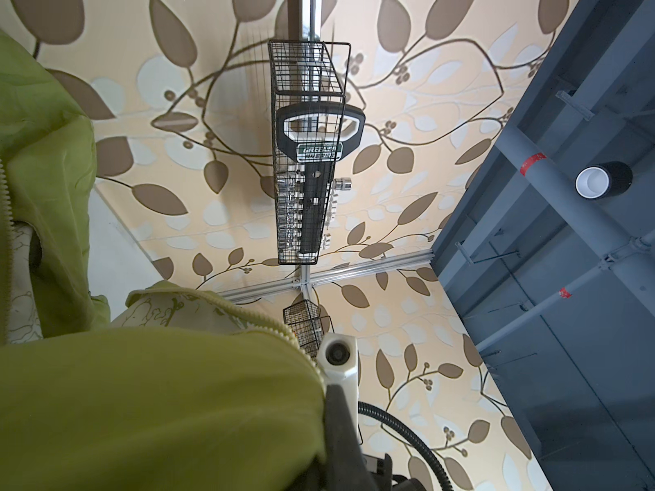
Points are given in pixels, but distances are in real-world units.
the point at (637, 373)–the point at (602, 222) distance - 1528 mm
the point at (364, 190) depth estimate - 757 mm
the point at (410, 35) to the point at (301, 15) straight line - 207 mm
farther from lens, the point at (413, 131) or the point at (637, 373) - the point at (637, 373)
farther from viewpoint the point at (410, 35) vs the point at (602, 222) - the point at (602, 222)
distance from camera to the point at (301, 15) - 406 mm
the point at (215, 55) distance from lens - 433 mm
